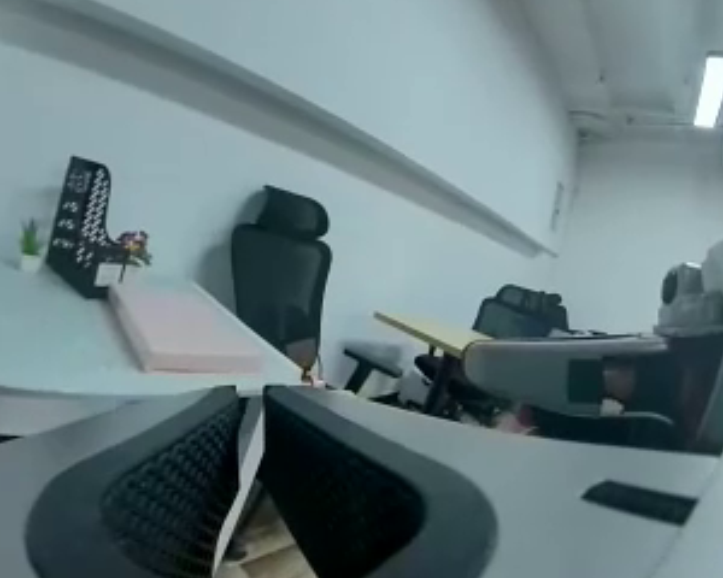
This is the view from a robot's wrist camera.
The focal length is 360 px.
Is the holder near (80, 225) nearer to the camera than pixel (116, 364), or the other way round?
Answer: pixel (116, 364)
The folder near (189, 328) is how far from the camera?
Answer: 26 inches
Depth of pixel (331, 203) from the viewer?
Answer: 64 inches
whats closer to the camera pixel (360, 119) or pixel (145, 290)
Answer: pixel (145, 290)
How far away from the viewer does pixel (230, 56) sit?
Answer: 35 inches
